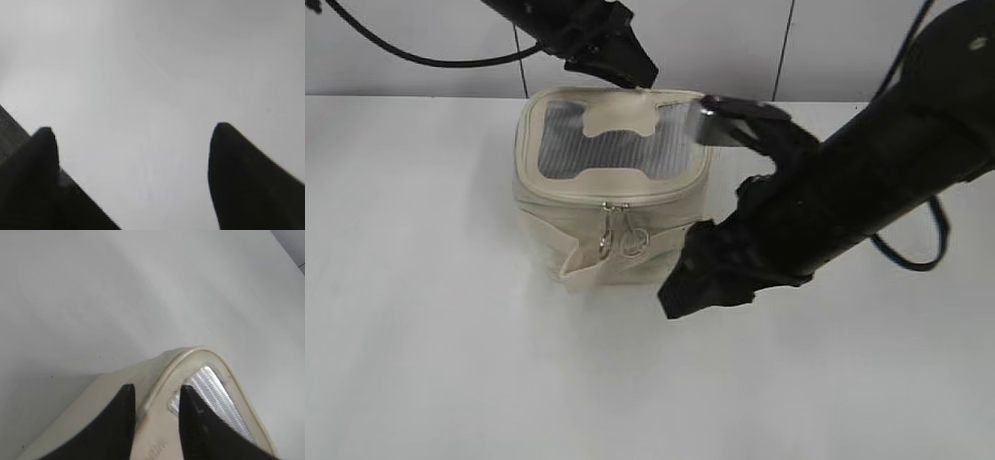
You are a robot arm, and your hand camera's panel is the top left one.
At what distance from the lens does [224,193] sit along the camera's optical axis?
10.8 centimetres

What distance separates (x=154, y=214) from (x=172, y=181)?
0.091 ft

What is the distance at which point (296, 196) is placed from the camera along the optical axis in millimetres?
81

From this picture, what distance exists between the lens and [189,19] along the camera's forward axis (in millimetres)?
226

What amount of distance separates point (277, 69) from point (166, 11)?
7.9 centimetres

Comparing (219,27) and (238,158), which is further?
(219,27)

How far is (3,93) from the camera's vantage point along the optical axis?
0.307 m

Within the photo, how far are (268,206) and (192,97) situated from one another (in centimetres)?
15.5

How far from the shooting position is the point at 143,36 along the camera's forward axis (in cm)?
24.4

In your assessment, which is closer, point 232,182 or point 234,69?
point 232,182

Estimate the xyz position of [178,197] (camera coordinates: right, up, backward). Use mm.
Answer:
(17, -52, -240)

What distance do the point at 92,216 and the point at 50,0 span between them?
16.6 centimetres

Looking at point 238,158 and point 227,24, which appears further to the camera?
point 227,24

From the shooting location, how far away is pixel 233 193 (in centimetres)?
10.1

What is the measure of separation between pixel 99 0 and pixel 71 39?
1.50 inches

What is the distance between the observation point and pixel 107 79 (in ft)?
0.853

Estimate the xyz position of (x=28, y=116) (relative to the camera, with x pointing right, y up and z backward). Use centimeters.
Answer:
(-10.2, -0.1, -29.7)

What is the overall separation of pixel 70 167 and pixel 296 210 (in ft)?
0.741

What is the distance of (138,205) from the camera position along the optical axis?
10.08 inches

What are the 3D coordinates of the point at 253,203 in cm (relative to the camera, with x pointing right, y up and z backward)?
(2.3, -2.0, -8.7)

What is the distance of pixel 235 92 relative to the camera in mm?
215
